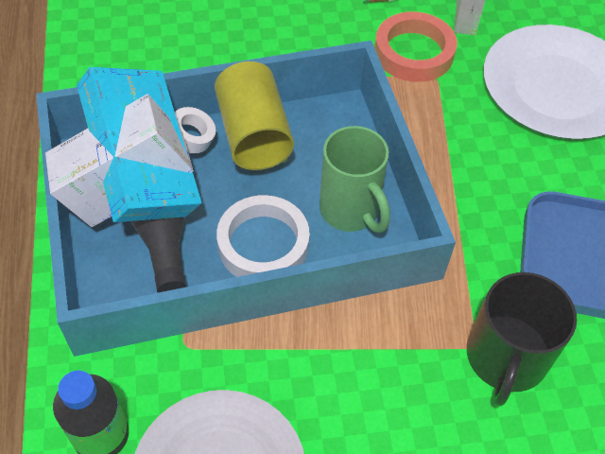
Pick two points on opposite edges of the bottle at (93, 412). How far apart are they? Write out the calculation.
True size ≈ 5.2 cm
Opposite edges: (62, 428), (117, 400)
Size in the image = sqrt((117 - 62)^2 + (428 - 400)^2) = 62 px
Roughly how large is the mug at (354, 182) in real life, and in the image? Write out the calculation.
True size ≈ 12.0 cm
Opposite edges: (354, 126), (354, 231)
Size in the image = 231 - 126 = 105 px
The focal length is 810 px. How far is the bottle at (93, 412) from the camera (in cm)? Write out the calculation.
Depth = focal length * true size / size in the image = 810 * 5.2 / 62 = 67.9 cm
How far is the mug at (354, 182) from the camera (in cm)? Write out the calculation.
Depth = focal length * true size / size in the image = 810 * 12.0 / 105 = 92.6 cm
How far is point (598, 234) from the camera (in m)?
0.926
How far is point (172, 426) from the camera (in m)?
0.777
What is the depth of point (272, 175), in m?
0.961
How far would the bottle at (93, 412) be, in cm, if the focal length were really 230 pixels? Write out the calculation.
Depth = focal length * true size / size in the image = 230 * 5.2 / 62 = 19.3 cm
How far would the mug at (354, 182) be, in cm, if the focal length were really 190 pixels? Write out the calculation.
Depth = focal length * true size / size in the image = 190 * 12.0 / 105 = 21.7 cm
